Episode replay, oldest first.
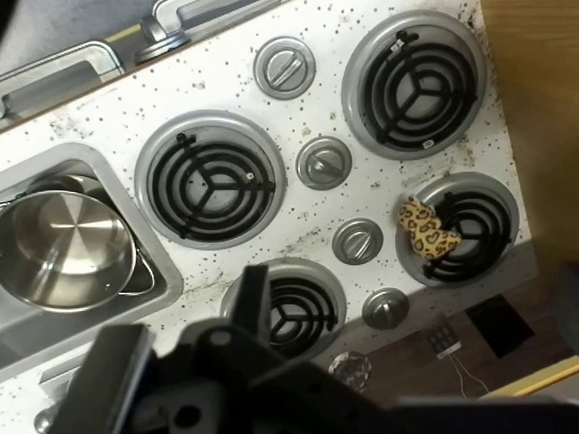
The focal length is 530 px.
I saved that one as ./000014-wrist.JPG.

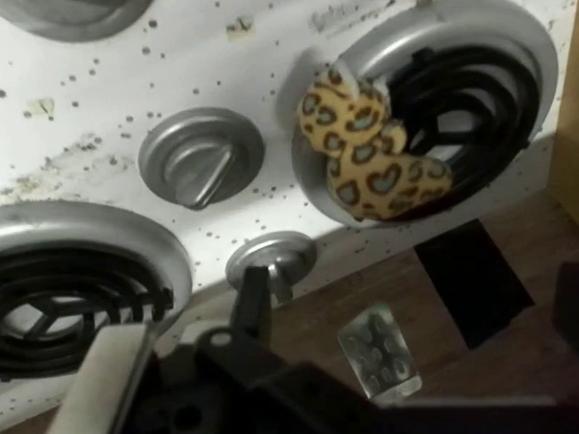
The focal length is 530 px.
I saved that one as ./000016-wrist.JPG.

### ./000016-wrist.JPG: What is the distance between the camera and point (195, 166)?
approximately 22 centimeters

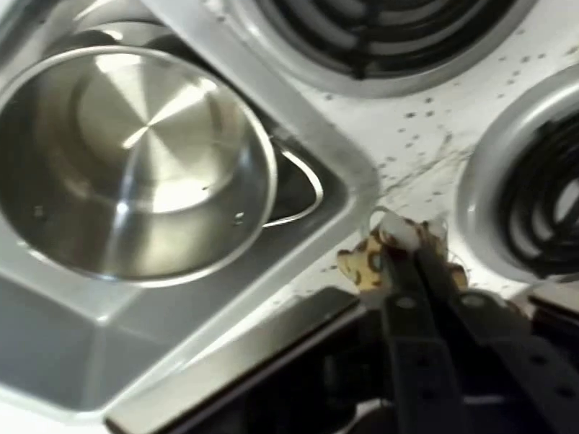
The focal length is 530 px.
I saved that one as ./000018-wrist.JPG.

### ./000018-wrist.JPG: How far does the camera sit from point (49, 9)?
approximately 21 centimeters

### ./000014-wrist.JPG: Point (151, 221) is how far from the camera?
approximately 49 centimeters

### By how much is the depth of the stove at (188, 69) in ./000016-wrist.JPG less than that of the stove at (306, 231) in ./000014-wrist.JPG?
33 centimeters

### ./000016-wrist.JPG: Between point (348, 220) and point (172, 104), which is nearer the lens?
point (172, 104)

